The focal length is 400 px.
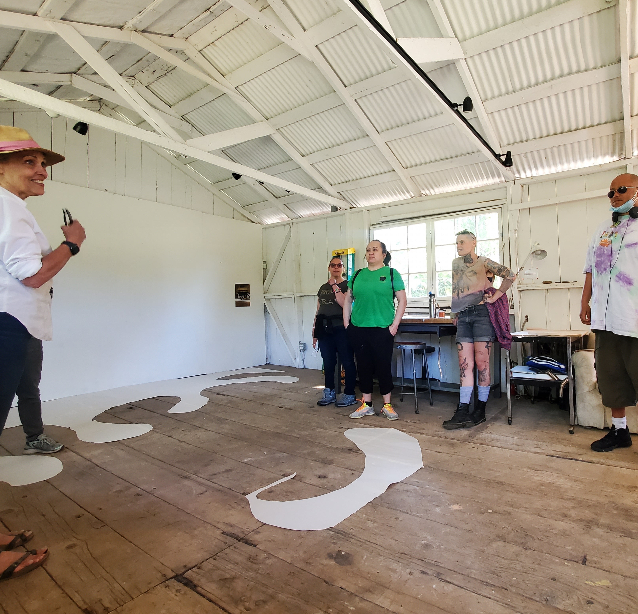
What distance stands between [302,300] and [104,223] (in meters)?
3.30

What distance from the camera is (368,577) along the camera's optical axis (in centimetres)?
153

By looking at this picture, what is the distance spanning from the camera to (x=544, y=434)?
10.6 ft

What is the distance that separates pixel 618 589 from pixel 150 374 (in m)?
5.68

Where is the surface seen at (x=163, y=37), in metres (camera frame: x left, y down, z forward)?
(1.81, -3.14, 4.62)

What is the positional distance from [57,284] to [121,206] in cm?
143

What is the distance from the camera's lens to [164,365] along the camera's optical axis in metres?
6.09

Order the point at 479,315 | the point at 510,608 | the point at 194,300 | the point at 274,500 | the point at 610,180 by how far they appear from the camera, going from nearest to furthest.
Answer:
the point at 510,608, the point at 274,500, the point at 479,315, the point at 610,180, the point at 194,300

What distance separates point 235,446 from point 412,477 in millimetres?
1347

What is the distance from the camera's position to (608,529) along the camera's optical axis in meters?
1.83

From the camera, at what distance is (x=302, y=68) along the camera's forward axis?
4703 mm

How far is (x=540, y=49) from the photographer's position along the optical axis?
3.73 meters

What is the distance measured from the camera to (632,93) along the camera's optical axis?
376 cm

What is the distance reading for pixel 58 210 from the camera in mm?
4913

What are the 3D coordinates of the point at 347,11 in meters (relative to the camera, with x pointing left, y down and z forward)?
(-0.20, -2.11, 2.86)

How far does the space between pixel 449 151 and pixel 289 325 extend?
3925mm

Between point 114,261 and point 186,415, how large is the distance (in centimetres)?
271

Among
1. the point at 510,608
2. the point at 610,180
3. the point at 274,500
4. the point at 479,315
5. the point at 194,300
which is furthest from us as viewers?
the point at 194,300

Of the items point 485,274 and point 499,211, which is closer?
point 485,274

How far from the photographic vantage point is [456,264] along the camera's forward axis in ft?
12.2

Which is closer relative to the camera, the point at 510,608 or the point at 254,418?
the point at 510,608

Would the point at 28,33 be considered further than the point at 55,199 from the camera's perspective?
No

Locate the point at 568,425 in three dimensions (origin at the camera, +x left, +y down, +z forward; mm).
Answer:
(-2110, 1001, 3468)
